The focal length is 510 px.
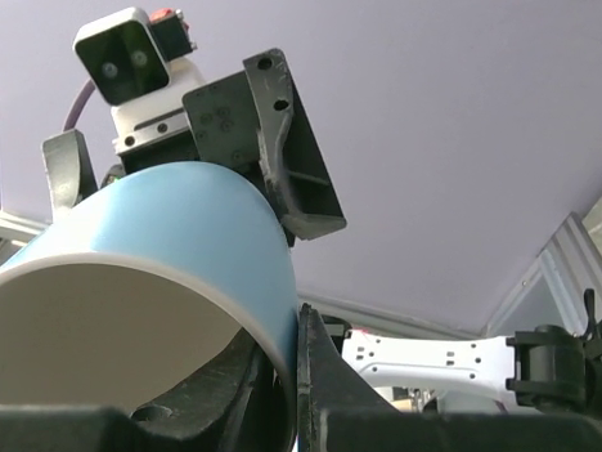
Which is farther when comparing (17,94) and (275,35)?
(17,94)

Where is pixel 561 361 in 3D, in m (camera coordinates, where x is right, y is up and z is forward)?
(0.267, -0.138, 0.505)

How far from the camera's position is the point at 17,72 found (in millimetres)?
711

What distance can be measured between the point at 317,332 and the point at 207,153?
0.588 feet

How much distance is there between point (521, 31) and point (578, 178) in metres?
0.235

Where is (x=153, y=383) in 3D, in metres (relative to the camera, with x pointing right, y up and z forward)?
(-0.046, -0.049, 0.156)

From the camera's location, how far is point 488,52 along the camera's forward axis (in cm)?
63.0

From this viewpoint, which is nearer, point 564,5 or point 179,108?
point 179,108

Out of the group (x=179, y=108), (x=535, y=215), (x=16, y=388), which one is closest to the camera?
(x=16, y=388)

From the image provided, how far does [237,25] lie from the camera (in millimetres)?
645

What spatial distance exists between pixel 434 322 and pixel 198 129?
2.439 ft

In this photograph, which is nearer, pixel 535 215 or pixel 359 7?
pixel 359 7

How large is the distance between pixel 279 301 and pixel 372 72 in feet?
1.930

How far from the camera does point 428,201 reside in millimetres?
766

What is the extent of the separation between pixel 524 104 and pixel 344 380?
0.669 m

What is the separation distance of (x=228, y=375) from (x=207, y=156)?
19.9 cm

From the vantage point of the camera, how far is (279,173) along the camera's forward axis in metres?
0.204

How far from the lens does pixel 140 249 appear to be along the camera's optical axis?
0.339 ft

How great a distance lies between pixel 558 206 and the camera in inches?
29.37

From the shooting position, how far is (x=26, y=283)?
12.3 cm

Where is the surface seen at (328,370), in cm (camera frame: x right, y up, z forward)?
(0.5, -2.6, 9.1)

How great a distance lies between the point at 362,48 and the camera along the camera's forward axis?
64.5 cm

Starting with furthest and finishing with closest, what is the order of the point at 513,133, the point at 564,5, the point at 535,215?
1. the point at 535,215
2. the point at 513,133
3. the point at 564,5
